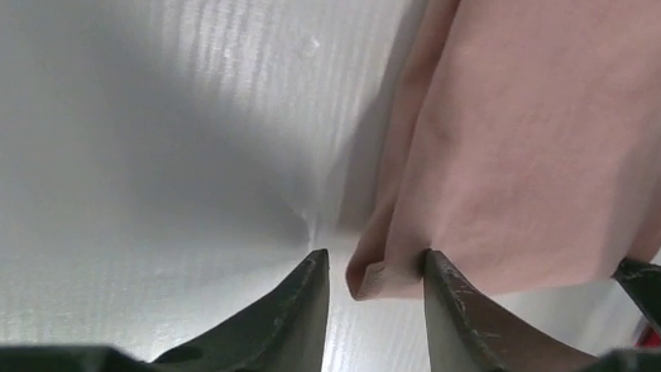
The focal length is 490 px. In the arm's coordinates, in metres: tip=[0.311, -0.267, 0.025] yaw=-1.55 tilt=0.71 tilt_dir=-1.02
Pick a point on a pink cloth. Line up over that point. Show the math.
Pink cloth: pixel (599, 33)
Where the gripper would land: (358, 250)
Error right in the image ≈ 0.116 m
Error up in the image ≈ 0.052 m
Image right, in the arm's axes = (cos(yaw), sin(yaw)) = (cos(-1.55), sin(-1.55)) = (0.021, -1.000)
Image up, in the arm's axes = (-sin(yaw), cos(yaw)) = (1.000, 0.021)
Move = error right × image right + error up × image up = 0.116 × (0.021, -1.000) + 0.052 × (1.000, 0.021) = (0.054, -0.115) m
Target = tip + move = (0.311, -0.267) + (0.054, -0.115) = (0.365, -0.382) m
Distance to move = √(0.054² + (-0.115)²) = 0.127 m
Lined up to begin with (within 0.02 m)? 0.127 ≥ 0.02, so no
